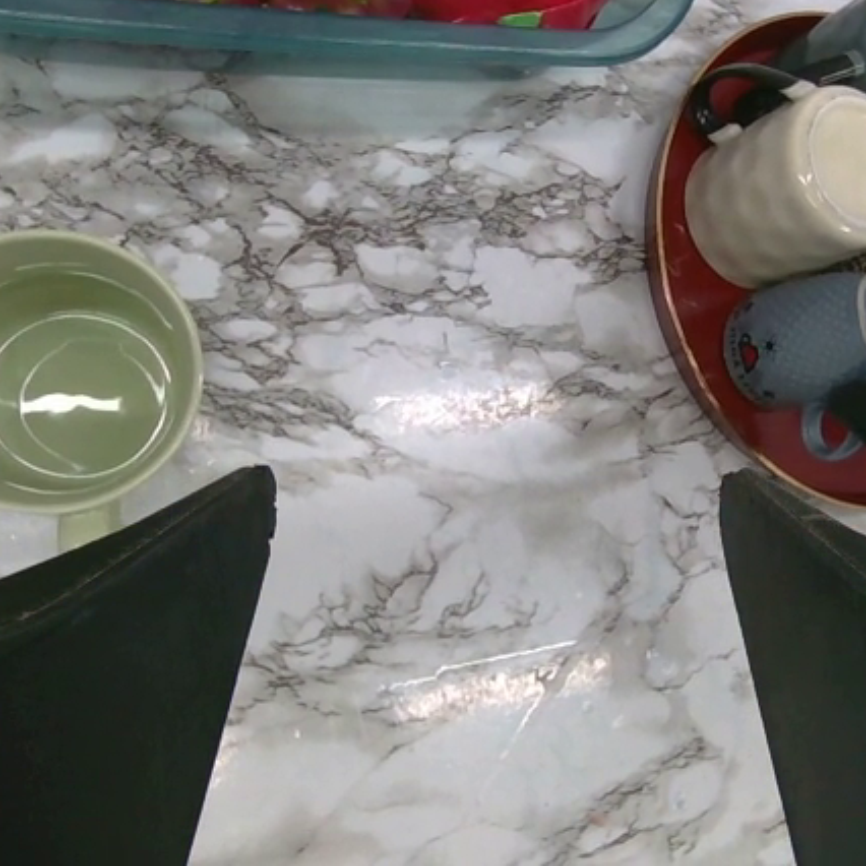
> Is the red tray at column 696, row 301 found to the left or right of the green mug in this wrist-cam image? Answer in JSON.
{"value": "right"}
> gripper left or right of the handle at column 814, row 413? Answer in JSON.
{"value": "left"}
